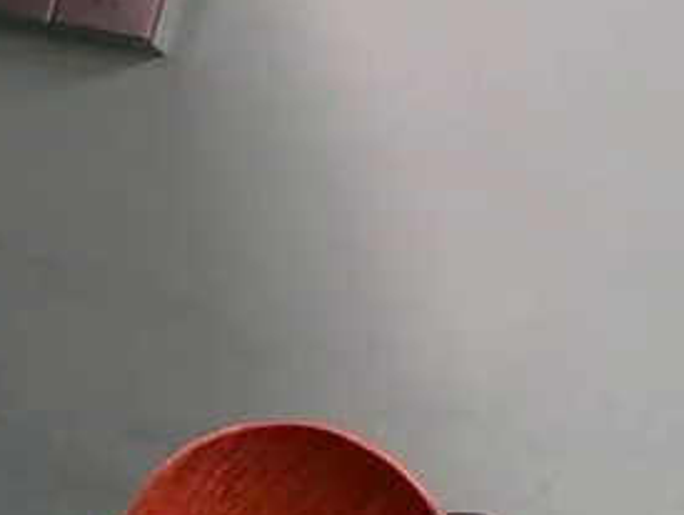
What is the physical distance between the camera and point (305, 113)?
72.8 centimetres

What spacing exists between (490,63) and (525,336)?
19.0cm

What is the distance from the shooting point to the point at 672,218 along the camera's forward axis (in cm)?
67.0

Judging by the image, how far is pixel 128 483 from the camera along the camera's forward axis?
73.0 centimetres

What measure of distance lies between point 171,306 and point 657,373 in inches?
13.29

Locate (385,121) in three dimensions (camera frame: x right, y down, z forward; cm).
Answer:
(3.0, -9.9, 71.5)

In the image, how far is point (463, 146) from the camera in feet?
2.304

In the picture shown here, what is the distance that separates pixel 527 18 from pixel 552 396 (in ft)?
0.846

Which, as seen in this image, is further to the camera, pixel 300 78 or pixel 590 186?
pixel 300 78

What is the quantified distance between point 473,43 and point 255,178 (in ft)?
0.602

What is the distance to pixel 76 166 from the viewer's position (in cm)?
76.5

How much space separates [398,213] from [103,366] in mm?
251

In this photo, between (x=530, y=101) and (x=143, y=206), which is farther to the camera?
(x=143, y=206)

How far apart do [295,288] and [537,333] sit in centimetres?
16.9

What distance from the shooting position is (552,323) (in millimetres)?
681

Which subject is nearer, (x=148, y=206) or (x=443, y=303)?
(x=443, y=303)

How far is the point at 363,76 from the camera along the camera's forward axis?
72.1 centimetres

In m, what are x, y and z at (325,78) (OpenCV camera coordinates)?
(-0.013, -0.133, 0.727)

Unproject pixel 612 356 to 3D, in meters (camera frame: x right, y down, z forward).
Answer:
(0.173, 0.063, 0.671)

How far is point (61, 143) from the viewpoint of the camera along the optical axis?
0.770m

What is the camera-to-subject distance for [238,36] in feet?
2.443
